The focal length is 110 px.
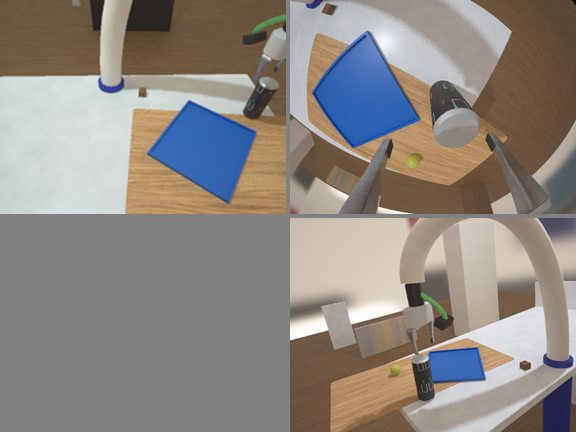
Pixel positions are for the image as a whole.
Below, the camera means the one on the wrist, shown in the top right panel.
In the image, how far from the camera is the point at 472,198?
1414mm

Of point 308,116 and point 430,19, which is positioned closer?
point 430,19

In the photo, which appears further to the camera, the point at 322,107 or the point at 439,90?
the point at 322,107

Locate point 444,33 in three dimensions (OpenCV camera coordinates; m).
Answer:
(0.023, -0.140, 0.185)

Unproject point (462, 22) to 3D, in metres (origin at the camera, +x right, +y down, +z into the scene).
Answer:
(0.060, -0.166, 0.175)

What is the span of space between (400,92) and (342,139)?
0.277 metres

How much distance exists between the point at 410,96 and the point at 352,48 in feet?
0.556

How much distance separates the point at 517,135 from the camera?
124.2 centimetres

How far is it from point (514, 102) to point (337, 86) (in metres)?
1.388

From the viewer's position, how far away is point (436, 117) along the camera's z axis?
0.115 meters

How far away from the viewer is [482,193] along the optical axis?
153.8 cm

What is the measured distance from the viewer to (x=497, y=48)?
198mm

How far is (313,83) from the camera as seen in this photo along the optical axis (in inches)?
7.55

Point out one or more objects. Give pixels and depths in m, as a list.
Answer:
- tray (363,94): 0.221 m
- can (451,116): 0.105 m
- ball (412,161): 0.278 m

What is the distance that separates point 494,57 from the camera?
20.7cm

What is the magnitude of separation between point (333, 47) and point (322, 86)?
11.1 centimetres

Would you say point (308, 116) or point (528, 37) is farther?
point (528, 37)

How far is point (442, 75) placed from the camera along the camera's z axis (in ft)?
0.725
